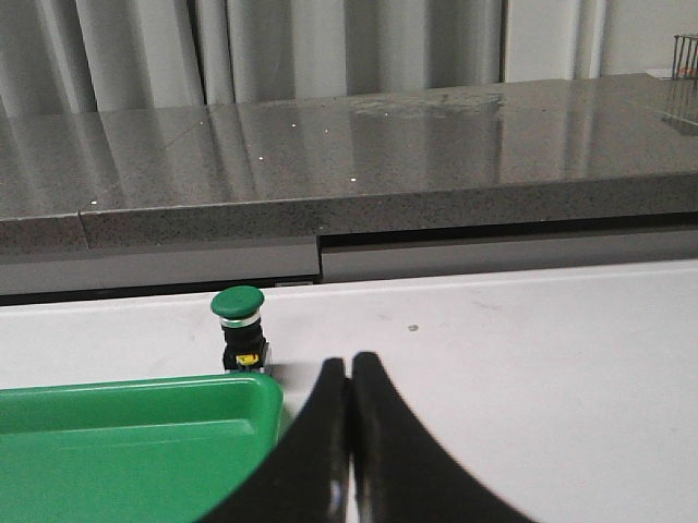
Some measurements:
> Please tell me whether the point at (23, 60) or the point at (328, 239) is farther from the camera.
point at (23, 60)
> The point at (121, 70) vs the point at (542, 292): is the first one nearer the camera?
no
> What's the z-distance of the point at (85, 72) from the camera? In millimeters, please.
1093
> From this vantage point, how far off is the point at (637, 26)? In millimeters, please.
1055
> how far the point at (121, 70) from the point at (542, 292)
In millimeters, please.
951
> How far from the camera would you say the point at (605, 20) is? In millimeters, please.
1046
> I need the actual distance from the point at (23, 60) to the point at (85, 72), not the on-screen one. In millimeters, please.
125
